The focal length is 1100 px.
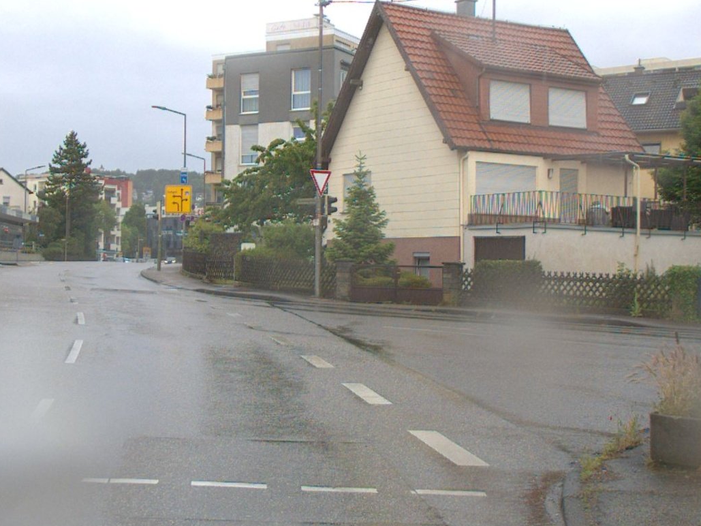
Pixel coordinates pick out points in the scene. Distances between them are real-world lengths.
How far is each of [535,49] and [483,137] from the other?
20.2 ft

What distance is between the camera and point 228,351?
1515 centimetres

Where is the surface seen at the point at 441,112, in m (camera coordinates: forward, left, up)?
(33.47, -2.71, 4.34)

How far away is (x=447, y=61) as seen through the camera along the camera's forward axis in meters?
35.5

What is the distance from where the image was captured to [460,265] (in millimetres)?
29232

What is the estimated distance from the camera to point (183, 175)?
6189 cm

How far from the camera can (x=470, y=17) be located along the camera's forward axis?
124 ft

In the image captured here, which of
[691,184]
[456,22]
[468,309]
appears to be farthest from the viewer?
[691,184]

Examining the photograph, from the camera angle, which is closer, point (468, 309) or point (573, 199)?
point (468, 309)

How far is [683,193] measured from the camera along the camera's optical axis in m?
41.9

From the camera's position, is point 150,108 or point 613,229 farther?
point 150,108

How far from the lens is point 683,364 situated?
7869 millimetres

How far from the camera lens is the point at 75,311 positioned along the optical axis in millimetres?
22241

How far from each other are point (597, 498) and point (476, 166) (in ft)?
88.2

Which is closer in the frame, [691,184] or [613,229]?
[613,229]

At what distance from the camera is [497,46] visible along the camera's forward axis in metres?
37.2

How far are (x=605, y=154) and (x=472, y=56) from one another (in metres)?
5.01

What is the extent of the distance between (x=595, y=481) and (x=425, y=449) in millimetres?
1709

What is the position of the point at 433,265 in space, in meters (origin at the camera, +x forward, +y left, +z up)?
(29.73, -2.20, -0.06)

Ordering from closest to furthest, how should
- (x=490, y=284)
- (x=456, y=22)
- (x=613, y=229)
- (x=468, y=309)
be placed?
(x=468, y=309) < (x=490, y=284) < (x=613, y=229) < (x=456, y=22)

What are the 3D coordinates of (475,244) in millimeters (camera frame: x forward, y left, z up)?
(32999, -3699, 521)

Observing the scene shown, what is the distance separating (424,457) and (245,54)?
5754 cm

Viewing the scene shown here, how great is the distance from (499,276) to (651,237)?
21.6 ft
